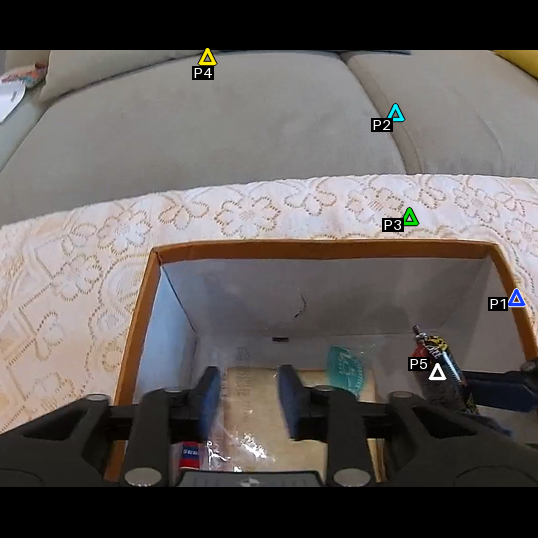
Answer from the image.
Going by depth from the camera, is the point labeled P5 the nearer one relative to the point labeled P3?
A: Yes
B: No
A: Yes
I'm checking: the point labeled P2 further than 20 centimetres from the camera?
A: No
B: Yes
B: Yes
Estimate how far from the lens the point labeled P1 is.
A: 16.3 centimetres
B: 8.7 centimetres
A: 16.3 centimetres
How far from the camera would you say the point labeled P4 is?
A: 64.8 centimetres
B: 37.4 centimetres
A: 64.8 centimetres
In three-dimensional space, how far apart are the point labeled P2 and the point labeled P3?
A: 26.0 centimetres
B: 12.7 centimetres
A: 26.0 centimetres
